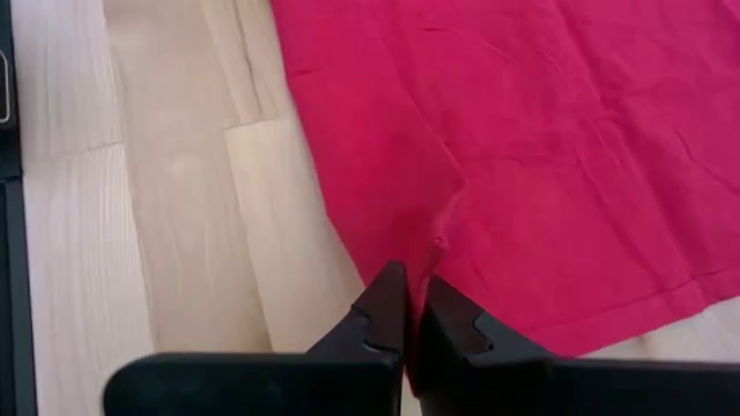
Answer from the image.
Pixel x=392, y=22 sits 8.2 in from the camera.
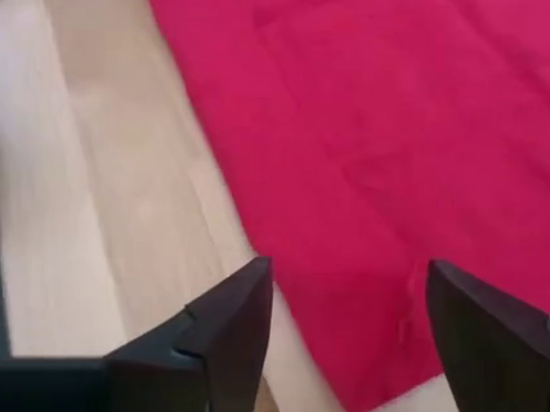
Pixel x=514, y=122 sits 8.3 in from the camera.
